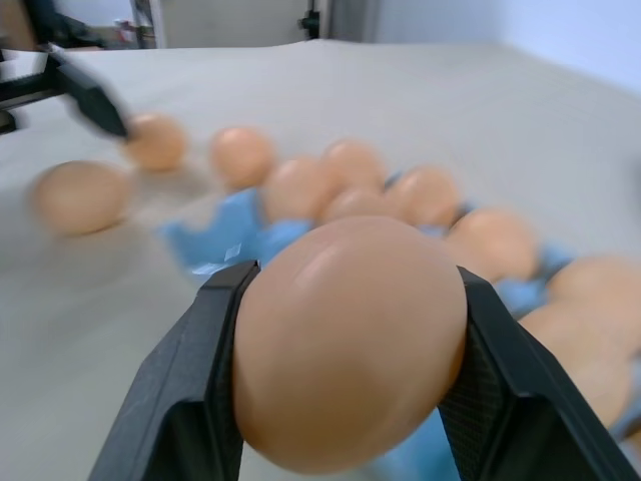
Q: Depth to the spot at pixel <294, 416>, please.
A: Approximately 0.061 metres.
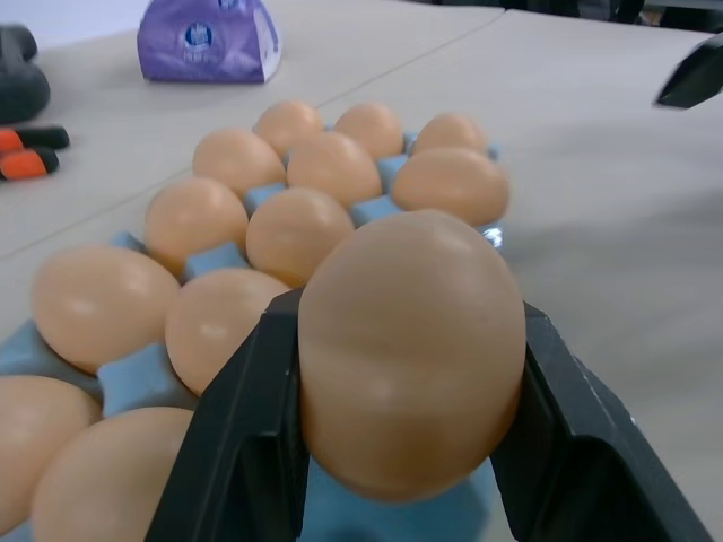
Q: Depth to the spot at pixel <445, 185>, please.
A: Approximately 0.185 metres.
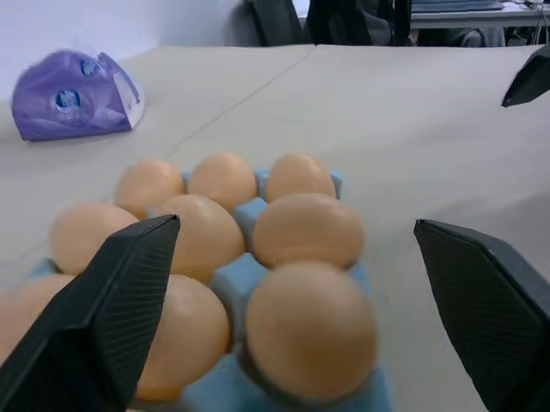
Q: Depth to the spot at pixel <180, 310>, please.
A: Approximately 0.110 metres.
